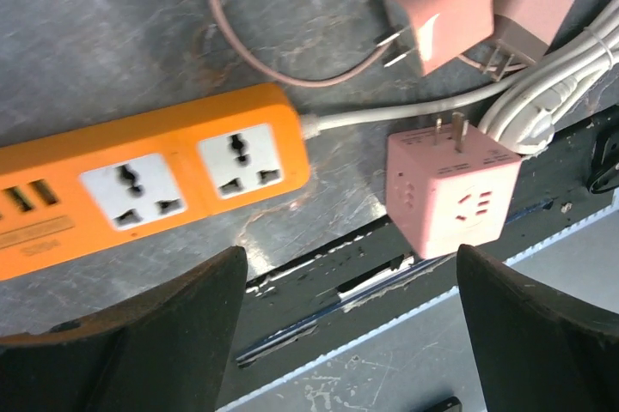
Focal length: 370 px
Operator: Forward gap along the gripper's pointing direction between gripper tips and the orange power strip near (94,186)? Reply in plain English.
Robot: The forward distance from the fingertips along the tool axis to the orange power strip near (94,186) is 29 millimetres.
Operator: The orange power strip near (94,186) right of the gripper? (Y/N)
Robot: N.
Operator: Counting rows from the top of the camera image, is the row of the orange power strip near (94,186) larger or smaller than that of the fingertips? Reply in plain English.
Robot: The row number is smaller for the orange power strip near (94,186).
